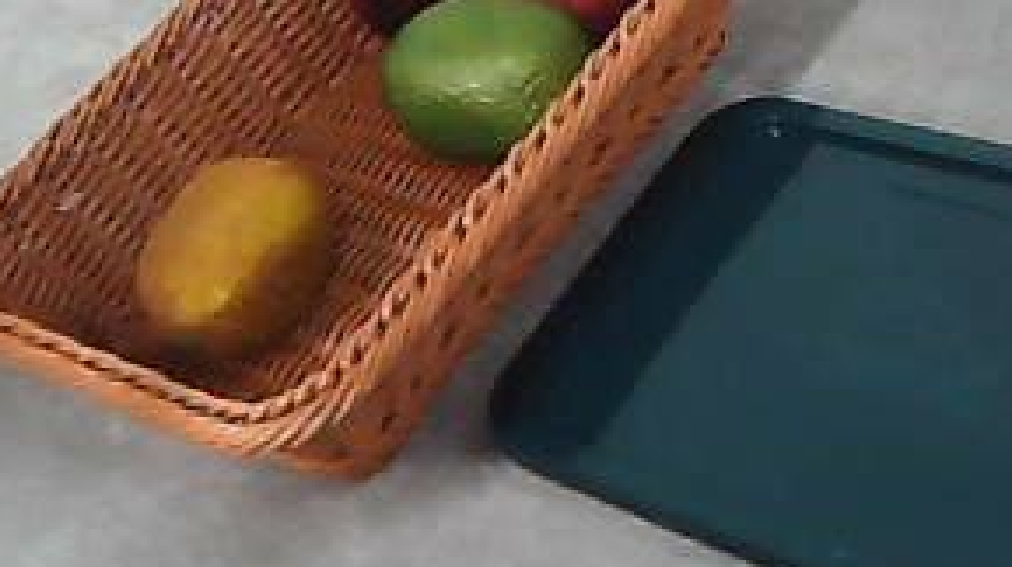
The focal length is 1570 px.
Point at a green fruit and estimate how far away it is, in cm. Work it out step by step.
Pixel: (477, 68)
Endpoints: (410, 133), (544, 0)
Apparent span = √((544 - 410)² + (133 - 0)²) = 189 px
Physical span ≈ 6.3 cm
Distance from the camera = focal length × physical span / apparent span = 1570 × 6.3 / 189 = 52.3 cm
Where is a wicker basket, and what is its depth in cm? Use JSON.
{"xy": [260, 61], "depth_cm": 59.5}
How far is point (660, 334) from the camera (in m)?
0.489
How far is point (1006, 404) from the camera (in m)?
0.433
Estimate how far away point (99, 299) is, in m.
0.568
